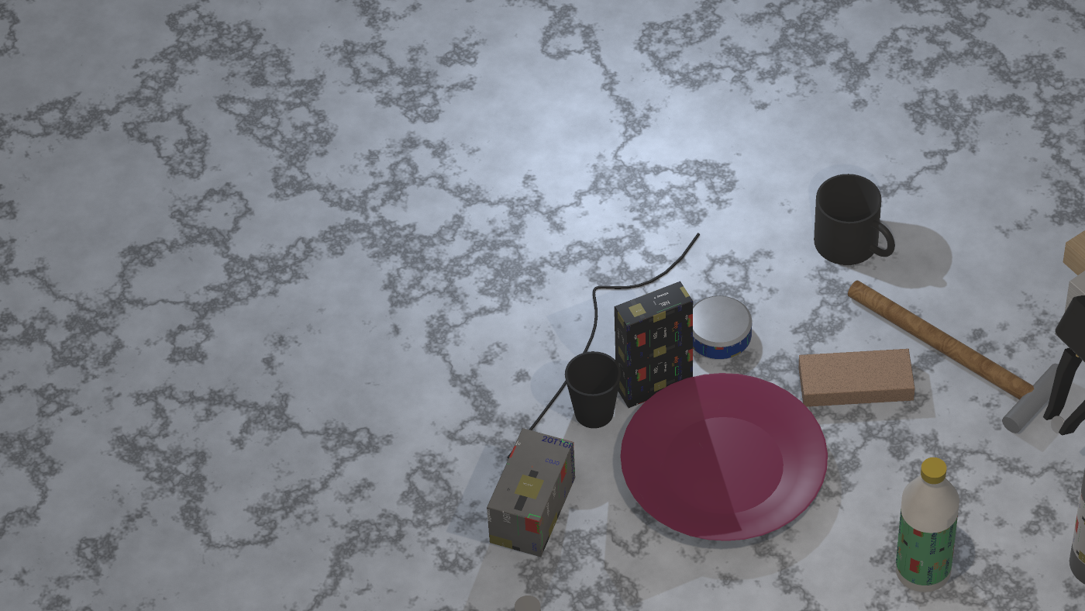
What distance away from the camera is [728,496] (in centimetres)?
400.2

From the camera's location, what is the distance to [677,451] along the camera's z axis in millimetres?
4048

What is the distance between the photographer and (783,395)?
4074mm

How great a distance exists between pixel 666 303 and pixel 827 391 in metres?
0.253

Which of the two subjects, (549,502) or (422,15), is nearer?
(549,502)

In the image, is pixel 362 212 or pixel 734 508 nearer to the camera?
pixel 734 508

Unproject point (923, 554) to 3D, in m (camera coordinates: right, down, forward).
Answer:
(0.461, 0.301, 3.843)

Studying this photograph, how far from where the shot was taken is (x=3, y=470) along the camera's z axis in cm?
407.1

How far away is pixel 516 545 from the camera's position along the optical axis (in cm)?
395.7

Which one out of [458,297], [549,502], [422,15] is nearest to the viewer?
[549,502]

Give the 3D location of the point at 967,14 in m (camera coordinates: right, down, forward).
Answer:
(0.604, -0.414, 4.514)

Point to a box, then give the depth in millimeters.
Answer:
[653, 342], 4015 millimeters

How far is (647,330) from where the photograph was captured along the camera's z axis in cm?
399.1

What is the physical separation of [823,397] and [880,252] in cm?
24.9

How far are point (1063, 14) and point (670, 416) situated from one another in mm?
910

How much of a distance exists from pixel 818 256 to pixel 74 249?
3.291 feet

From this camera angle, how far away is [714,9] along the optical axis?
4.537 metres

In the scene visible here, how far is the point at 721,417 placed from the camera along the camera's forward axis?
13.383 ft

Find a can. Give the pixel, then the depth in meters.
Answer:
(721, 327), 4.132 meters
